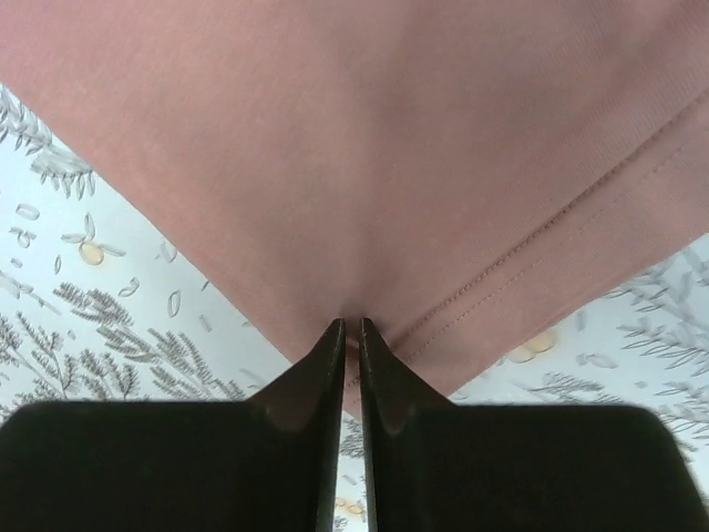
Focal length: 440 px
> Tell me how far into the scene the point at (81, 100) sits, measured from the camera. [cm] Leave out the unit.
13.0
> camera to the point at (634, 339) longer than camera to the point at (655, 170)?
Yep
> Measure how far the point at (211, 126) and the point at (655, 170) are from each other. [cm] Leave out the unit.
12.2
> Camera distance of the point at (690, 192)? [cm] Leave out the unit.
11.1
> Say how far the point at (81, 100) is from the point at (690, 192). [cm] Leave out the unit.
17.3
